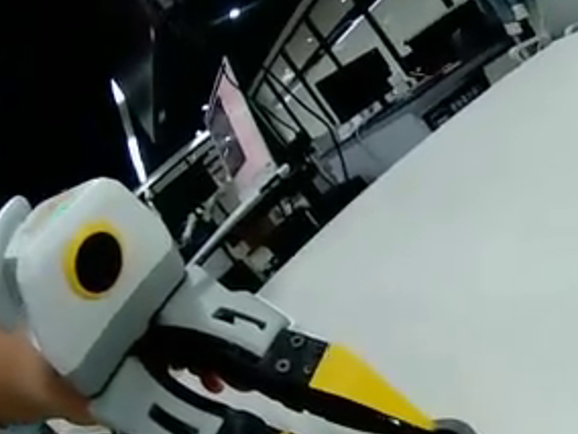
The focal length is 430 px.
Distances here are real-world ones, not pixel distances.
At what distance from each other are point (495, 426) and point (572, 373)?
36mm

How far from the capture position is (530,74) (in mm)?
678

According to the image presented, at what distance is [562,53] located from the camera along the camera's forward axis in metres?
0.67

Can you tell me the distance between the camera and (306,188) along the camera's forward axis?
0.88m

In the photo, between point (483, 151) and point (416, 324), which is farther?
point (483, 151)

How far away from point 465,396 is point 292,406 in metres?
0.07

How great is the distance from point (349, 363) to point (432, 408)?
5.4cm

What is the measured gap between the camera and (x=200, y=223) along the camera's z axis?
3.78m

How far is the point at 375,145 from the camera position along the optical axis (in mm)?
2298

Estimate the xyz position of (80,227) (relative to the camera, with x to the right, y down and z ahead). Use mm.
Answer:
(-82, 1, 152)

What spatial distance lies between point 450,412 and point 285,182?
65.7cm

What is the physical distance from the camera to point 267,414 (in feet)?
0.96

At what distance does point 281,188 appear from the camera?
80.7 cm

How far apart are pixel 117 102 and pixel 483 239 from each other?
4130 millimetres

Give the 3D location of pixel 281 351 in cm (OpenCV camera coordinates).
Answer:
(-0.4, 5.1, 16.3)

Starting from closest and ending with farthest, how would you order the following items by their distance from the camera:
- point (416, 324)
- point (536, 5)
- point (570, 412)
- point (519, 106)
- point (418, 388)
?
1. point (570, 412)
2. point (418, 388)
3. point (416, 324)
4. point (519, 106)
5. point (536, 5)

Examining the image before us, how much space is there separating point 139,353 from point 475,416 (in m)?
0.15

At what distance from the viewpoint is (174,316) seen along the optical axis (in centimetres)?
18.7

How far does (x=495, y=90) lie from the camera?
29.08 inches

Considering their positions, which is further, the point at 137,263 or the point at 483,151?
the point at 483,151

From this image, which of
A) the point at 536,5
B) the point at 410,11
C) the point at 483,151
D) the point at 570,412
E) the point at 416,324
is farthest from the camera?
the point at 410,11

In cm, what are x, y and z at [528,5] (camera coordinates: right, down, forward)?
(117.4, -121.0, 188.7)

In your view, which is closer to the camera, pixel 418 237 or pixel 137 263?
pixel 137 263
